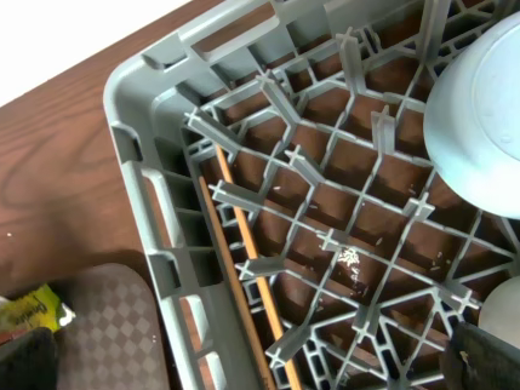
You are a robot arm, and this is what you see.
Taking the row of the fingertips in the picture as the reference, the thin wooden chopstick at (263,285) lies above it.
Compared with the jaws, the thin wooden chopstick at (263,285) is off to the right.
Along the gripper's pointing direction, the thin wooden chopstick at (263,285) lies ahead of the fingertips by 18.3 cm.
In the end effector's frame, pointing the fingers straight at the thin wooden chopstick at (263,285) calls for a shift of 1.3 cm to the right and 10.3 cm down.
